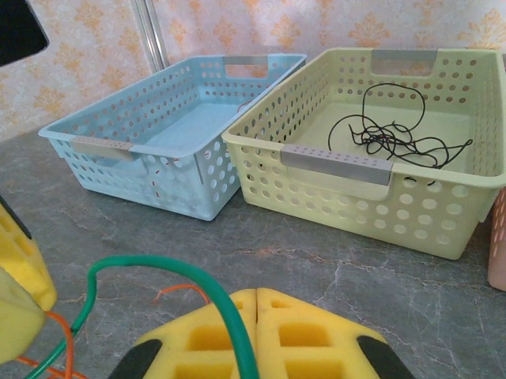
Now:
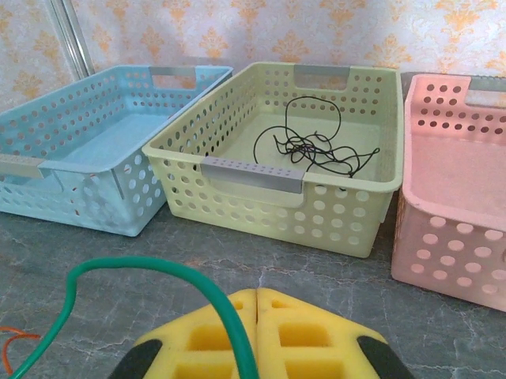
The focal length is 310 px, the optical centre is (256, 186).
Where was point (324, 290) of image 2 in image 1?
[407, 291]
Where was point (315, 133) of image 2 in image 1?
[393, 123]
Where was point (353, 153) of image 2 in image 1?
[440, 145]
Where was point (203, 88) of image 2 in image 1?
[276, 76]
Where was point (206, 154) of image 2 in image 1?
[281, 142]
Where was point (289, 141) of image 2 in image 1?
[366, 131]
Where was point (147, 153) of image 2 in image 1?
[226, 139]
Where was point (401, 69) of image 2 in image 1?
[502, 50]
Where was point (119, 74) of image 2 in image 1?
[194, 65]
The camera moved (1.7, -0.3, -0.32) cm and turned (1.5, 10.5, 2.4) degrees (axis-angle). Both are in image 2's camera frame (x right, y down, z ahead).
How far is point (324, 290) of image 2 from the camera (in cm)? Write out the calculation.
Match in image 1: (407, 291)
Lens distortion: small
With the camera's turn undone = (407, 291) rotated by (-1.5, -10.5, -2.4) degrees = (347, 288)
Shift in x = 347 - 324 = 23 px
Pixels from centre = 347 - 256 = 91 px
Depth = (focal length · move right - pixels from centre · move ahead) / shift = (310 · 1.7 - 91 · (-0.32)) / 23 = (527 - (-29.12)) / 23 = 556.12 / 23 = 24.2 cm
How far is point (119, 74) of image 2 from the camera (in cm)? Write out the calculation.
Match in image 1: (194, 65)
Lens distortion: small
With the camera's turn undone = (194, 65) rotated by (-1.5, -10.5, -2.4) degrees = (128, 72)
Shift in x = 128 - 119 = 9 px, too small to triangulate
Depth ≈ 49.7 cm
